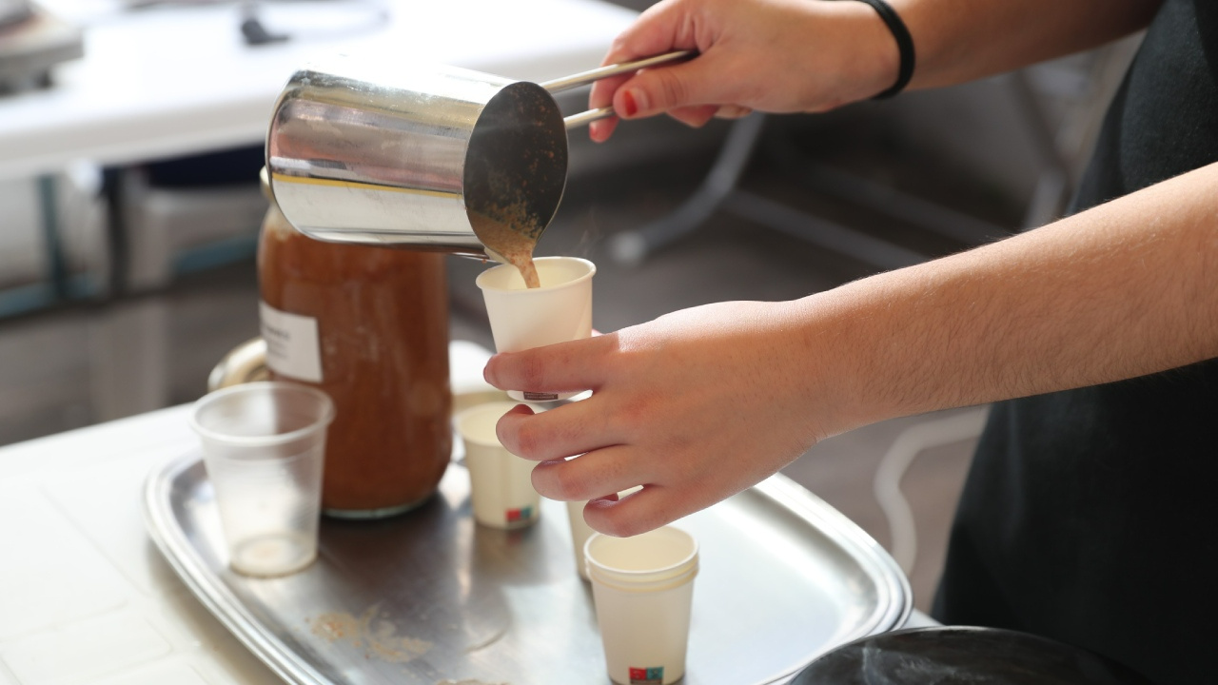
Measure the glass jar for me, longest side. I need it in cm.

close to 19.6 cm

Measure the stainless steel pitcher for me, longest side. I need it in cm.

close to 20.1 cm

depth from camera for the stainless steel pitcher
I need it in cm.

It's 82.5 cm away.

So how far away from us is the glass jar in this picture, in cm?

Roughly 101.1 cm.

How wide is the stainless steel pitcher from the gripper's point of view, in cm?

The stainless steel pitcher: about 8.3 cm.

